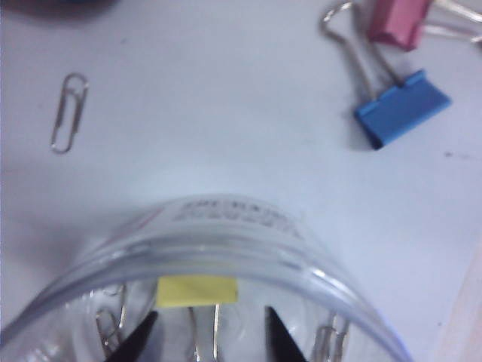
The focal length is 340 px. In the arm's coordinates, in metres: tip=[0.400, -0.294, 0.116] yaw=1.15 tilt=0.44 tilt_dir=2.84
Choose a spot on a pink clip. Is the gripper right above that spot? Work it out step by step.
Pink clip: pixel (397, 20)
Where the gripper would land: (222, 292)
Offset right in the picture ≈ 0.053 m
Offset up in the picture ≈ 0.088 m
Picture right, in the arm's axes = (cos(yaw), sin(yaw)) = (cos(1.15), sin(1.15)) = (0.408, 0.913)
Picture up, in the arm's axes = (-sin(yaw), cos(yaw)) = (-0.913, 0.408)
Move = offset right × picture right + offset up × picture up = 0.053 × (0.408, 0.913) + 0.088 × (-0.913, 0.408) = (-0.059, 0.084) m
Target = tip + move = (0.400, -0.294) + (-0.059, 0.084) = (0.341, -0.210) m
Distance to move = √((-0.059)² + 0.084²) = 0.103 m
Lined up (within 0.02 m)? 0.103 ≥ 0.02, so no
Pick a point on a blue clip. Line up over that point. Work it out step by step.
Blue clip: pixel (412, 101)
Where the gripper would land: (222, 292)
Offset right in the picture ≈ 0.060 m
Offset up in the picture ≈ 0.064 m
Picture right, in the arm's axes = (cos(yaw), sin(yaw)) = (cos(1.15), sin(1.15)) = (0.408, 0.913)
Picture up, in the arm's axes = (-sin(yaw), cos(yaw)) = (-0.913, 0.408)
Move = offset right × picture right + offset up × picture up = 0.060 × (0.408, 0.913) + 0.064 × (-0.913, 0.408) = (-0.034, 0.081) m
Target = tip + move = (0.400, -0.294) + (-0.034, 0.081) = (0.366, -0.213) m
Distance to move = √((-0.034)² + 0.081²) = 0.088 m
Lined up already (within 0.02 m)? 0.088 ≥ 0.02, so no
